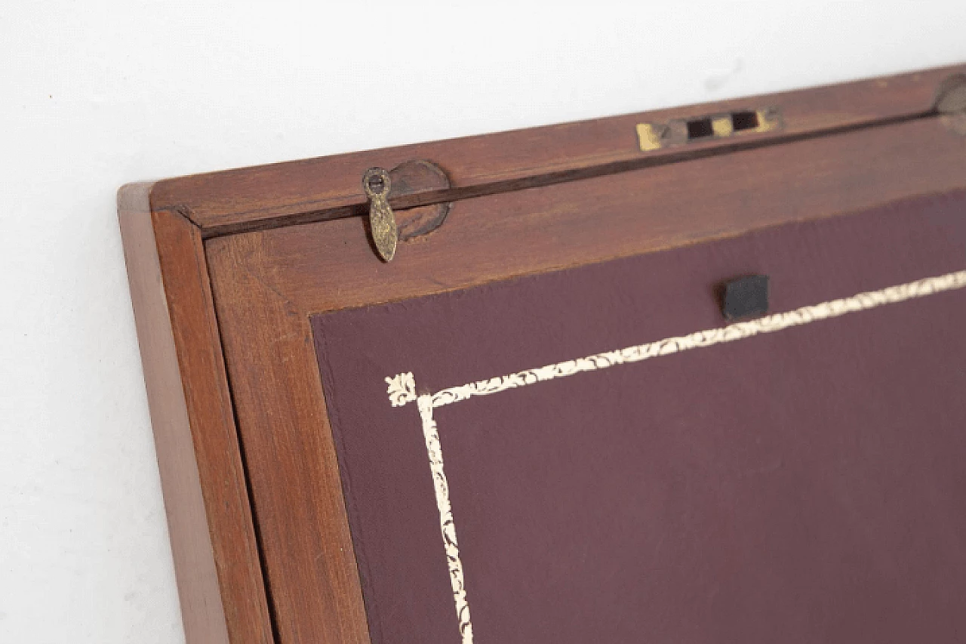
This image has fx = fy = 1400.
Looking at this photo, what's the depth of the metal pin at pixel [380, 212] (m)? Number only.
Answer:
0.363
